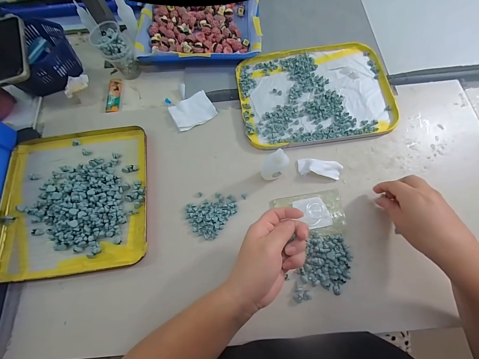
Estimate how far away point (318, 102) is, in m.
0.42
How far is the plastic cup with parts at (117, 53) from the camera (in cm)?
44.6
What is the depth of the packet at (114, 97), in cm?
45.5
